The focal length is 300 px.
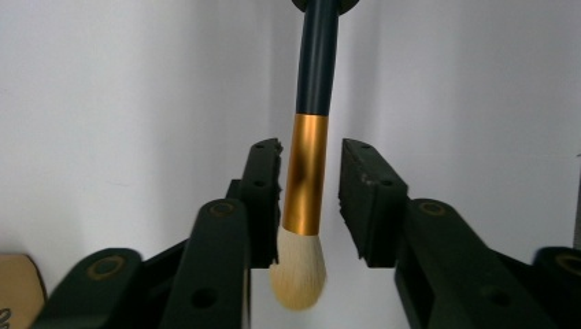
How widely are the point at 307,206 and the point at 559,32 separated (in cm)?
15.6

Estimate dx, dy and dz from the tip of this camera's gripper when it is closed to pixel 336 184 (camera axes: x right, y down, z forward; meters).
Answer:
(0.016, 0.009, 0.054)

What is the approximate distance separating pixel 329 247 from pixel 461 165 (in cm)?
8.4

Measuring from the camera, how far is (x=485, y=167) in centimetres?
15.6

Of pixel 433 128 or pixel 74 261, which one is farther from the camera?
pixel 74 261

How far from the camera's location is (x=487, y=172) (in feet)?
0.511

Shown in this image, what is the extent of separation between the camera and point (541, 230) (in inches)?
6.16

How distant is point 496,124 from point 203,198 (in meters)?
0.163

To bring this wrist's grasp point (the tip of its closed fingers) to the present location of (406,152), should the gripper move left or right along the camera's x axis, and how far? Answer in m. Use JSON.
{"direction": "right", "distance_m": 0.052}

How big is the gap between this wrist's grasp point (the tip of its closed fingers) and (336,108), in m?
0.059

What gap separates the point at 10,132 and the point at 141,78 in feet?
0.301

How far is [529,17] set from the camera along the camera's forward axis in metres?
0.145

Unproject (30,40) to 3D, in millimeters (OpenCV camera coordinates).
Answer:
(-151, -72, 171)

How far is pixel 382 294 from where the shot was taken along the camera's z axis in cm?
17.0

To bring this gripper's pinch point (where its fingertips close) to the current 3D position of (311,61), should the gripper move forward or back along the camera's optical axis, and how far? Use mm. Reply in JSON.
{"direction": "back", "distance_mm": 24}

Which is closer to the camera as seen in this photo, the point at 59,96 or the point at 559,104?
the point at 559,104

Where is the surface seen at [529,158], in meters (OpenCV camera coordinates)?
(0.124, -0.003, 0.153)

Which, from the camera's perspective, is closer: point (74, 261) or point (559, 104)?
point (559, 104)

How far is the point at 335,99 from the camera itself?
0.159 meters

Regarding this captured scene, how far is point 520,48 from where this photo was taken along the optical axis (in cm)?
14.7

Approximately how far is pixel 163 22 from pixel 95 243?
5.47 inches

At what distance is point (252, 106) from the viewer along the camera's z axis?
16.4 cm

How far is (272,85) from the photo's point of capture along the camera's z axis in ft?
0.530

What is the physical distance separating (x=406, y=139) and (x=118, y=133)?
163 mm

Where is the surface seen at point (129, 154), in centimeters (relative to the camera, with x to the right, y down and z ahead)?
(-9.5, -0.6, 17.4)
